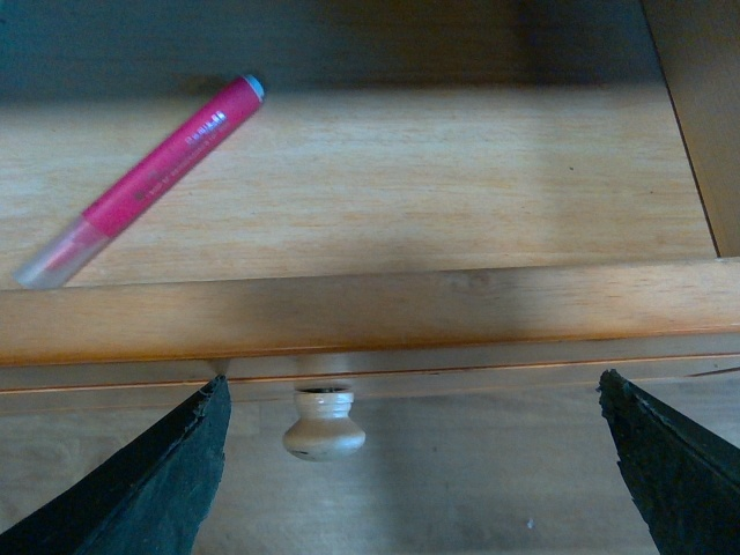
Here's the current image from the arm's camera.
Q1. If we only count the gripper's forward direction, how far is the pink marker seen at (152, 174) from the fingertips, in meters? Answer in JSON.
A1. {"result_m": 0.117}

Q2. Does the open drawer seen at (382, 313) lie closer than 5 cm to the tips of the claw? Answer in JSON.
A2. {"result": true}

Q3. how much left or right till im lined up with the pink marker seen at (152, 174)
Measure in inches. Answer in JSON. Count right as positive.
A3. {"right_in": -4.0}

